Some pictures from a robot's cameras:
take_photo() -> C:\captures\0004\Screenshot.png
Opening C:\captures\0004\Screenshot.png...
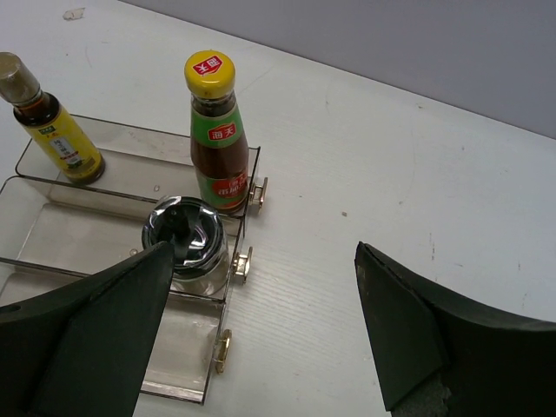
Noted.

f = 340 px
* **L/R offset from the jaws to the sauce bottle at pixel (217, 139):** 41 millimetres left
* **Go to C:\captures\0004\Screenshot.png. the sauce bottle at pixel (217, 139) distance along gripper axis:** 128 millimetres
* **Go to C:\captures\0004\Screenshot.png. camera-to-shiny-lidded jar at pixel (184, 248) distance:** 252 millimetres
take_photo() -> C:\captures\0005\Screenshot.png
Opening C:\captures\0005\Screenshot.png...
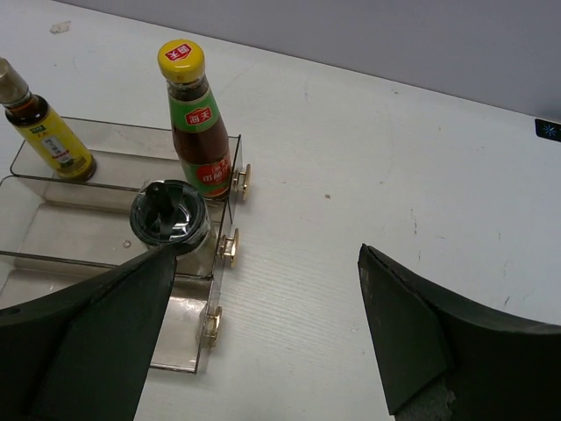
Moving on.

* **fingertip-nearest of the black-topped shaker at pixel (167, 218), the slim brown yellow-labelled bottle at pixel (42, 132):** The black-topped shaker
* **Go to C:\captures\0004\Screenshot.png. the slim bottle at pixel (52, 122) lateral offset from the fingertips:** 193 millimetres left
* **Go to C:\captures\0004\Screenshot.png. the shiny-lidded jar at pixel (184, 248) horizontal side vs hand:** Left
